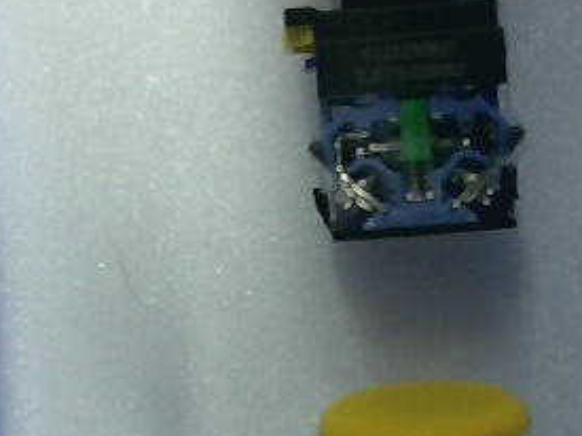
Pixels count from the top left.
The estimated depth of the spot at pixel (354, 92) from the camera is 16.7 cm.
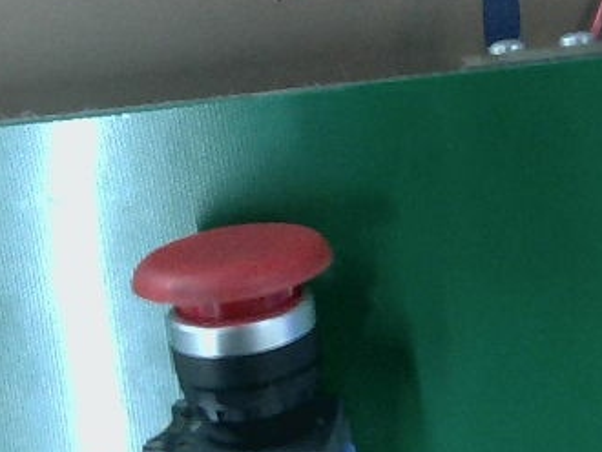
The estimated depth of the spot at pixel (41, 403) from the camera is 20.2 cm.
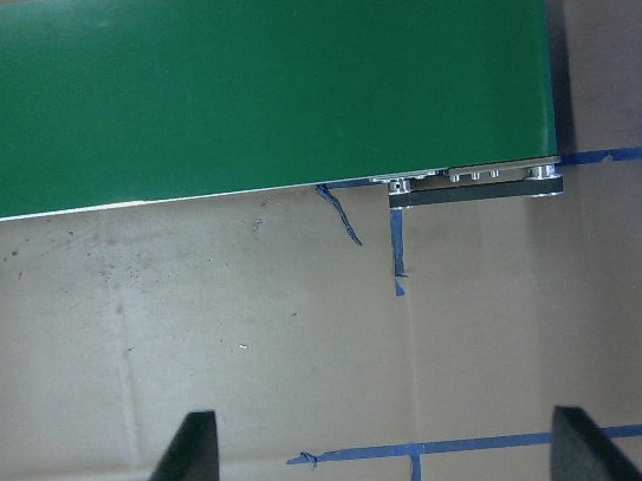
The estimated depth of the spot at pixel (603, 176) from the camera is 44.6 cm.
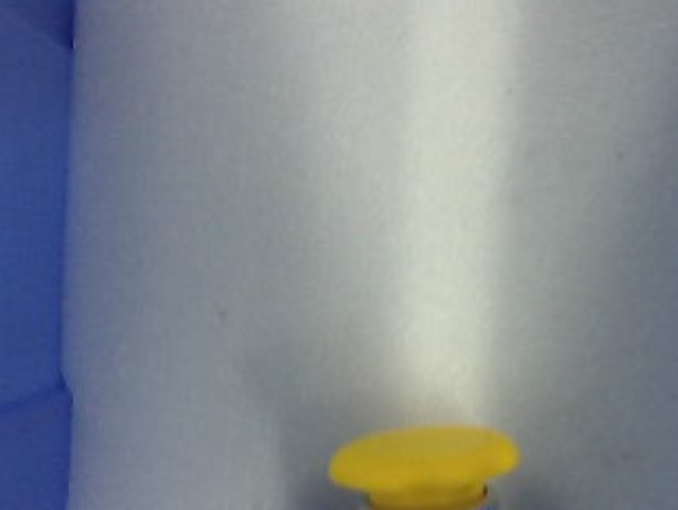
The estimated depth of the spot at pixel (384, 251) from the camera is 23.0 cm.
